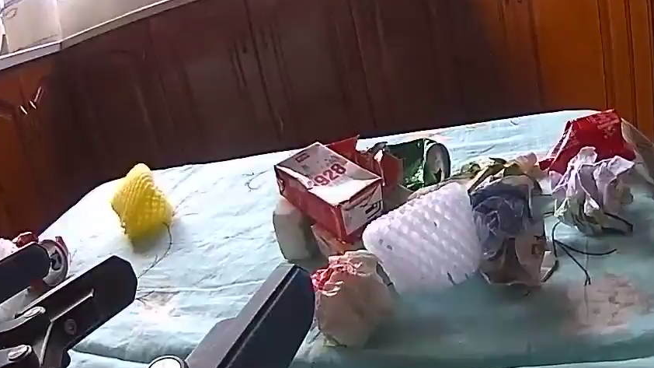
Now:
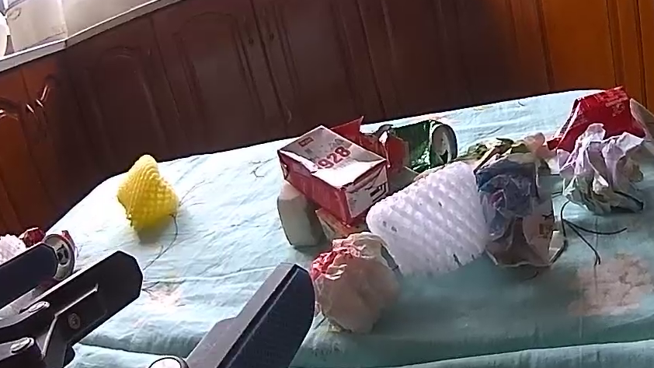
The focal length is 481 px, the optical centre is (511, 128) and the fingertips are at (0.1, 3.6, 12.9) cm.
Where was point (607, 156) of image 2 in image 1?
[598, 179]
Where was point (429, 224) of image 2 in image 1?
[424, 243]
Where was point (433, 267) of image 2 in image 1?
[428, 285]
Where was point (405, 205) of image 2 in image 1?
[401, 225]
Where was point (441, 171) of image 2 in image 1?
[436, 192]
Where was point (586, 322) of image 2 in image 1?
[577, 341]
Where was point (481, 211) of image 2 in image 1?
[474, 231]
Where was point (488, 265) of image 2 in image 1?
[481, 284]
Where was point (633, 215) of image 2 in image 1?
[623, 236]
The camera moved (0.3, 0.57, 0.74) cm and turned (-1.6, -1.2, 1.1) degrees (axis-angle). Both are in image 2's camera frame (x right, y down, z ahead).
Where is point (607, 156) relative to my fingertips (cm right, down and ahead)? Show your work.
Same point in image 1: (598, 179)
Lens distortion: small
With the camera's turn undone = (598, 179) rotated by (1.6, 1.2, -1.1) degrees = (609, 164)
Disparity in y = 164 − 156 = 8 px, too small to triangulate
Depth ≈ 33.6 cm
Right of the camera = (x − centre x) × depth ÷ focal length = (607 − 511) × 33.6 ÷ 481 = 6.7 cm
Down from the camera = (y − centre y) × depth ÷ focal length = (156 − 128) × 33.6 ÷ 481 = 2.0 cm
From the fingertips = (right, down, depth) − fingertips = (6.7, 2.0, 33.6) − (0.1, 3.6, 12.9) = (6.6, -1.6, 20.7) cm
Between the fingers? no
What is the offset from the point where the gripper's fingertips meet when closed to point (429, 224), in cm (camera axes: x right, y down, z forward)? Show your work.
Same point in image 1: (424, 243)
Lens distortion: small
With the camera's turn undone = (424, 243) rotated by (1.6, 1.2, -1.1) degrees = (437, 230)
Disparity in x = 437 − 429 = 8 px, too small to triangulate
Depth ≈ 27.7 cm
Right of the camera ≈ -4.8 cm
Down from the camera ≈ 5.7 cm
From the fingertips = (right, down, depth) − fingertips = (-4.8, 5.7, 27.7) − (0.1, 3.6, 12.9) = (-4.9, 2.1, 14.8) cm
Between the fingers? no
